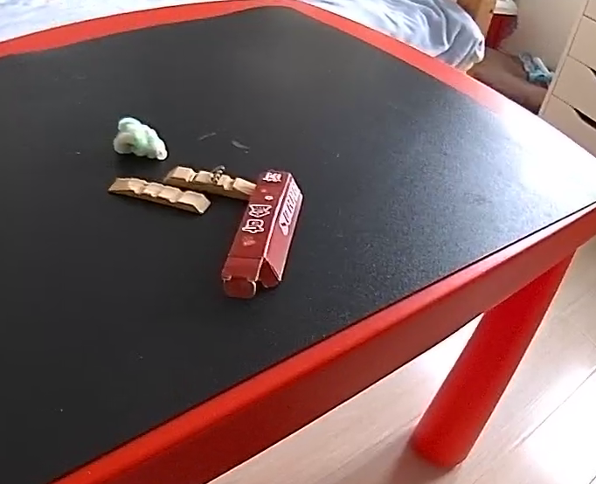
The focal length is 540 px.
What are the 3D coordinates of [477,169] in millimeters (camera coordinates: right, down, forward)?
(127, -56, 371)

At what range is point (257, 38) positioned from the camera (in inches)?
20.82

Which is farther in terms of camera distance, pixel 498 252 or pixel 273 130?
pixel 273 130

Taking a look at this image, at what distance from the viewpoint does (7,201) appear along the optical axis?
0.28 meters

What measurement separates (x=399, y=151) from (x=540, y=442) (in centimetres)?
60.4

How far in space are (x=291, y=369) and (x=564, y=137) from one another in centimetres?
38.4

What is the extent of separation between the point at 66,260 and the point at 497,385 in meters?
0.51

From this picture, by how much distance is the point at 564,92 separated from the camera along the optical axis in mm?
1480

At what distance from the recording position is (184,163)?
325mm

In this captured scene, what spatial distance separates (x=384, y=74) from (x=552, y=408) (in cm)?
62.7

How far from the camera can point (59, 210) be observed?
27.9 centimetres

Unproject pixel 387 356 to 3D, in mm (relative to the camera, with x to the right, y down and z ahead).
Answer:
(44, 55, 256)

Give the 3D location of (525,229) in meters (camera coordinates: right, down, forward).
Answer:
(0.143, -0.013, 0.321)

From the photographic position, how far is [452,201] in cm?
33.0

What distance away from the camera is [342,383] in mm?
240

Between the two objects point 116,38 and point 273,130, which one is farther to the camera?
point 116,38

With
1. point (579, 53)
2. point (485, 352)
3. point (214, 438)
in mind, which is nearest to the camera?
point (214, 438)

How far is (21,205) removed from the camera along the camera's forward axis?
0.921 feet

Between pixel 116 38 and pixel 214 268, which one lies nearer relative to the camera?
pixel 214 268

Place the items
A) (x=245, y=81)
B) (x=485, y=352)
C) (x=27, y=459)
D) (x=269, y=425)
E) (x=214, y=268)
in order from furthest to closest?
(x=485, y=352)
(x=245, y=81)
(x=214, y=268)
(x=269, y=425)
(x=27, y=459)

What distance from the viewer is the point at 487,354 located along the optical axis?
564 millimetres

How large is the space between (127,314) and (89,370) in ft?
0.11

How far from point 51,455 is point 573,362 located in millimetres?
946
